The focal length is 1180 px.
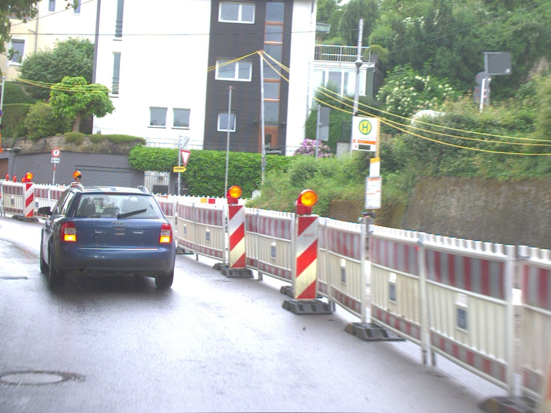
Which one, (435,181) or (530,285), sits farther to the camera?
(435,181)

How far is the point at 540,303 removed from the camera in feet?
25.1

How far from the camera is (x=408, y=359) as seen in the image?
10247mm

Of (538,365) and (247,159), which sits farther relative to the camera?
(247,159)

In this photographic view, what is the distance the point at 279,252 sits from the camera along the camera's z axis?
1752 centimetres

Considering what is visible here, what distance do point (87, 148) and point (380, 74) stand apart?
703 inches

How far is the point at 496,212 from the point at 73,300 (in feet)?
51.4

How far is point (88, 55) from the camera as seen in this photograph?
68.4 meters

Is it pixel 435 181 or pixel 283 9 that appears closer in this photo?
pixel 435 181

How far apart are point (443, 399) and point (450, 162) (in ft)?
74.6

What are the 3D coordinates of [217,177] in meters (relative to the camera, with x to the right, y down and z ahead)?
(-2.61, -1.29, 53.25)

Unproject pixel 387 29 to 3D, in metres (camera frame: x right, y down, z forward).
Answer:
(6.36, -9.98, 67.02)

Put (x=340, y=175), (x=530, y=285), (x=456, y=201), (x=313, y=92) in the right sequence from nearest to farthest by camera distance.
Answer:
(x=530, y=285) → (x=456, y=201) → (x=340, y=175) → (x=313, y=92)

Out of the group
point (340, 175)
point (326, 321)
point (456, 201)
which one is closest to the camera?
point (326, 321)

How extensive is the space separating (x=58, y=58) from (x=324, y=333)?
58784 mm

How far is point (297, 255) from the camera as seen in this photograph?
1653 cm

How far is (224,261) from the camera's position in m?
20.5

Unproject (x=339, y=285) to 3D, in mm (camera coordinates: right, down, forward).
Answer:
(764, 947, 14222)

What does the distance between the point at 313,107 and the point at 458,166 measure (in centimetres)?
2680

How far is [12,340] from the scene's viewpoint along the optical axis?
10893 mm

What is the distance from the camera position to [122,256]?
50.1ft

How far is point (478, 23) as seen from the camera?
5757 centimetres

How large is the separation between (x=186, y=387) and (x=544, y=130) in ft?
67.4
